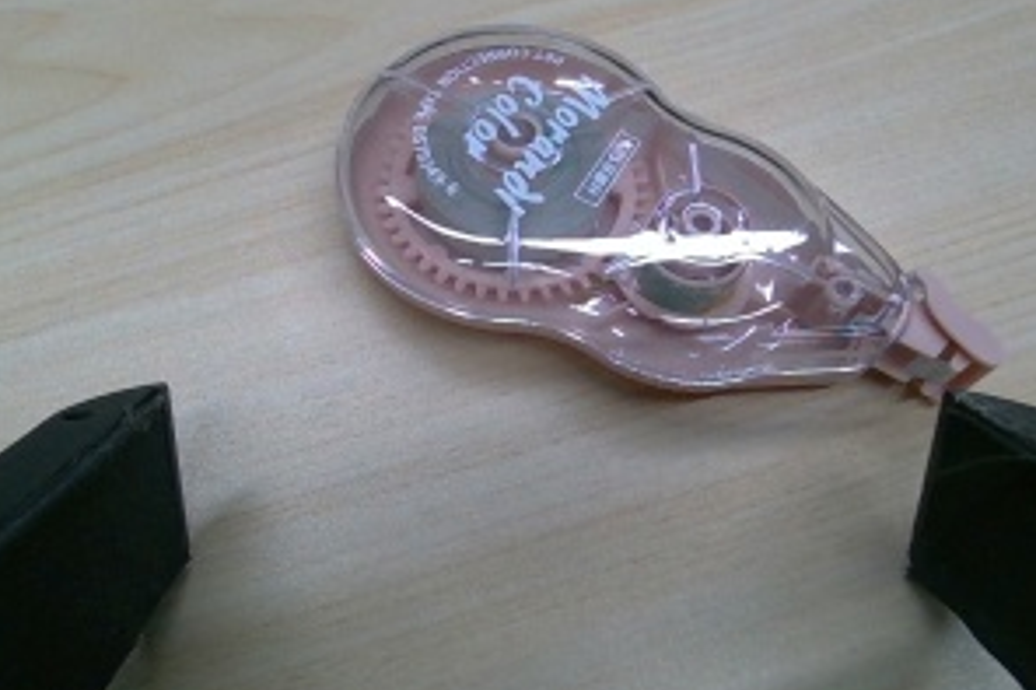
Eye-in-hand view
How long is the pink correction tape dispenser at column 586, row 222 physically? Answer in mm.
94mm.
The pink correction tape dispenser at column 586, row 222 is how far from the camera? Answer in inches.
4.1in.
